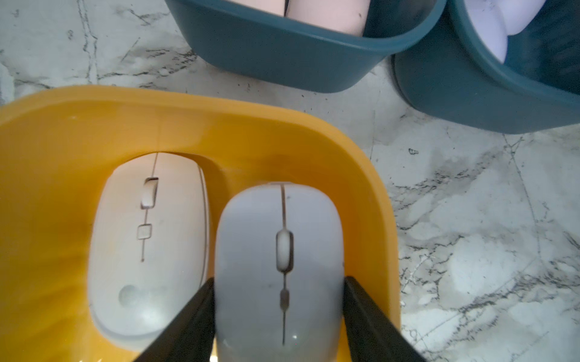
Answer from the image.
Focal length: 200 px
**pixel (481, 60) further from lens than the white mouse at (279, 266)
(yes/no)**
yes

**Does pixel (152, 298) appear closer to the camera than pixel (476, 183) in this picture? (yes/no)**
yes

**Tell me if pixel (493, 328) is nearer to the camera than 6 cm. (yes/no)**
no

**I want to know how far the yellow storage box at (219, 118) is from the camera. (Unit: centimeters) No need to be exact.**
about 8 cm

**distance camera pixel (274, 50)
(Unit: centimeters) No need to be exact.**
about 11 cm

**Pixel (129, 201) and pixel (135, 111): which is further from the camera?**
pixel (129, 201)

